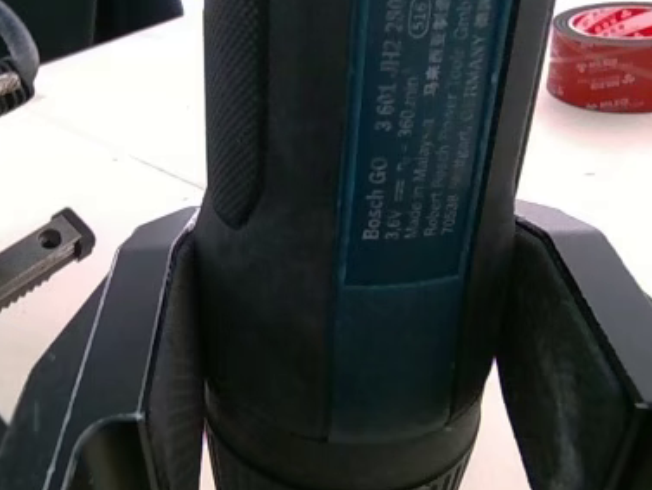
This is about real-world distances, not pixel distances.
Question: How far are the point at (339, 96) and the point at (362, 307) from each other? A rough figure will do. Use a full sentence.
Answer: As the crow flies, the point at (339, 96) to the point at (362, 307) is 2 centimetres.

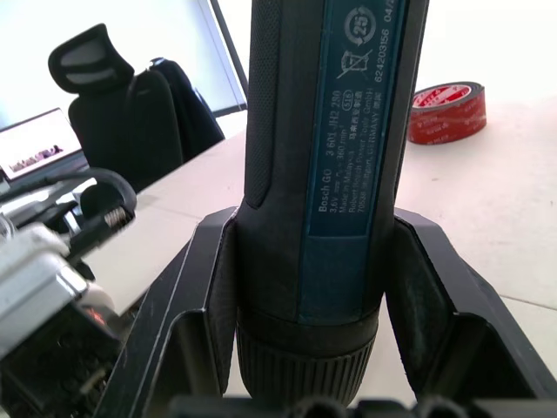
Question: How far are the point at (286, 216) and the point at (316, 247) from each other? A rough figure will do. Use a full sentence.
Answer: As the crow flies, the point at (286, 216) to the point at (316, 247) is 1 centimetre.

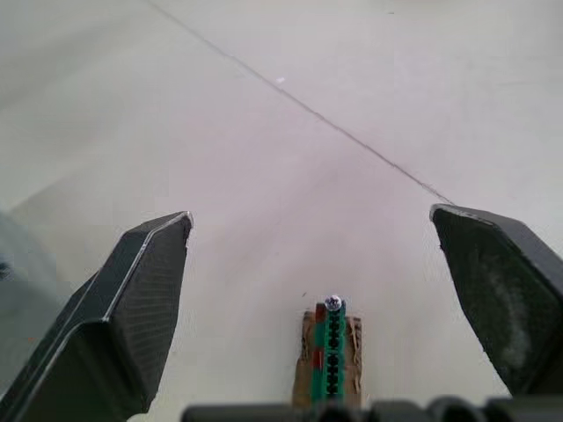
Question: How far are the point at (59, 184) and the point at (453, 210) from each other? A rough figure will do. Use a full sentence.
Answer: As the crow flies, the point at (59, 184) to the point at (453, 210) is 22 centimetres.

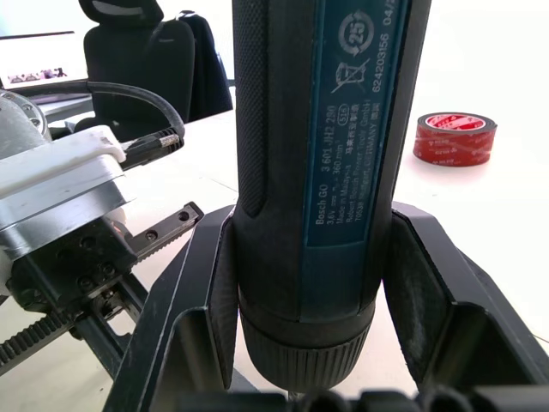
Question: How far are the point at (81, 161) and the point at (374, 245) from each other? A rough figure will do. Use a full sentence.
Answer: As the crow flies, the point at (81, 161) to the point at (374, 245) is 8 centimetres.

